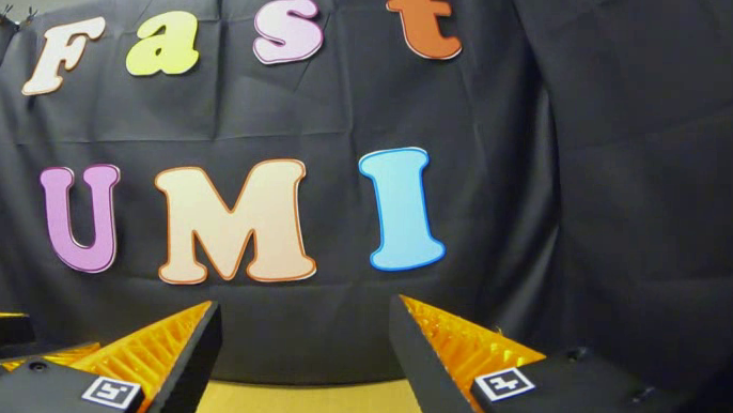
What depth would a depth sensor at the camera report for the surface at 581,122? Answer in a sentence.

It's 73.3 cm away.

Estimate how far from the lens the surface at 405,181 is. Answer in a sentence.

Its depth is about 77.1 cm.

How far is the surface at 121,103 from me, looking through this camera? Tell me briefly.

67.8 cm or so.

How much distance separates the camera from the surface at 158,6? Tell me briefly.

72.3 cm, roughly.

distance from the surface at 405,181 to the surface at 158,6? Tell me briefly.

93.8 cm or so.

